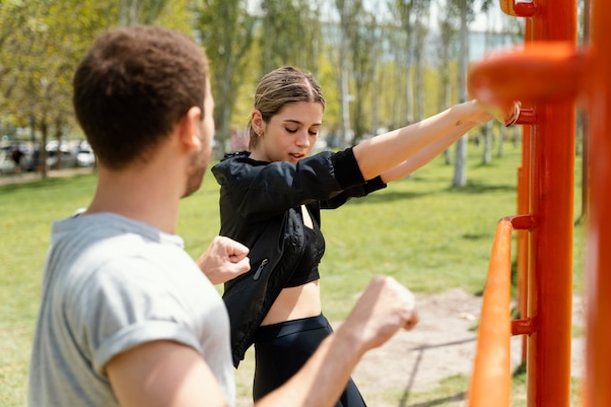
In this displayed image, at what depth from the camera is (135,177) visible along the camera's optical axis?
1.19 m

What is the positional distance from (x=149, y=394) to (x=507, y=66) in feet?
2.14

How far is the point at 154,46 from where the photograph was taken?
1162 mm

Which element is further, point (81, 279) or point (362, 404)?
point (362, 404)

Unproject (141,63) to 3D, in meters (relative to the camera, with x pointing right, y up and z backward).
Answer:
(-0.24, 0.21, -1.14)

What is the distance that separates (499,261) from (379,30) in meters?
44.6

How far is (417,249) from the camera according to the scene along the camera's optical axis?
33.3 feet

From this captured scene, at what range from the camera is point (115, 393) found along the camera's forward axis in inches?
42.6

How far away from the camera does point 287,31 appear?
41.0m

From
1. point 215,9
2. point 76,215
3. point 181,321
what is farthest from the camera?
point 215,9

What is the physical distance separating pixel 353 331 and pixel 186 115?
417 mm

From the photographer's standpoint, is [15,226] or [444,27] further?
[444,27]

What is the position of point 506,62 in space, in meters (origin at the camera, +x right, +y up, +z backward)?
(0.16, 0.11, -0.61)

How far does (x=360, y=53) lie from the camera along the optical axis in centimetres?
4562

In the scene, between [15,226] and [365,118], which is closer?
[15,226]

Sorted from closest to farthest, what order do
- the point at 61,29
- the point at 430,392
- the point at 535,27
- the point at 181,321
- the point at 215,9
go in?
the point at 181,321 → the point at 535,27 → the point at 430,392 → the point at 61,29 → the point at 215,9

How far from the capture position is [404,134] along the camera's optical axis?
1.99 metres

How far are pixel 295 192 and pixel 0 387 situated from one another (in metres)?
3.75

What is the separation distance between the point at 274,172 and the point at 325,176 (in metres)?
0.17

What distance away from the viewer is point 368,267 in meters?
9.06

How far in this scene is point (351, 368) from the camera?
1.16 metres

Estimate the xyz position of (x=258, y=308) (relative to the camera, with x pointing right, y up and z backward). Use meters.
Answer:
(-0.14, -0.31, -2.28)

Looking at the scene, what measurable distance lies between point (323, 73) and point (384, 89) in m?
9.48
